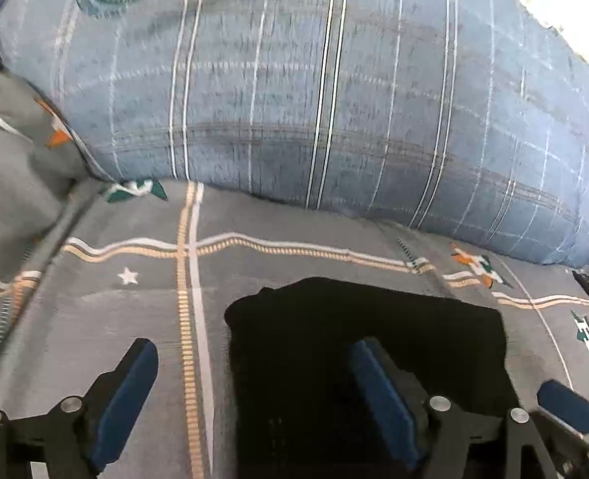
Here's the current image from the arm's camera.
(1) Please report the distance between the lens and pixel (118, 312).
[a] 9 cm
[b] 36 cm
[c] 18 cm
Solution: c
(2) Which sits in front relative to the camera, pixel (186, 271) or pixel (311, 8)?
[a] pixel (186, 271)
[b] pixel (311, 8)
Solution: a
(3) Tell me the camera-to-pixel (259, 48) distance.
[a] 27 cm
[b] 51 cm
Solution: a
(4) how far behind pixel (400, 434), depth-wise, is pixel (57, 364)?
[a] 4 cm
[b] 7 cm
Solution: b
